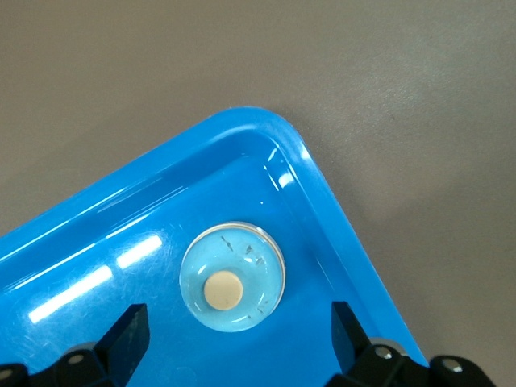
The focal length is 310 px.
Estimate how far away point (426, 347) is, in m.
0.197
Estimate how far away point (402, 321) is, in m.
0.168
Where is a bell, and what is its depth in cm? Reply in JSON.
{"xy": [231, 275], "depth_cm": 16.3}
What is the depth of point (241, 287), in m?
0.164
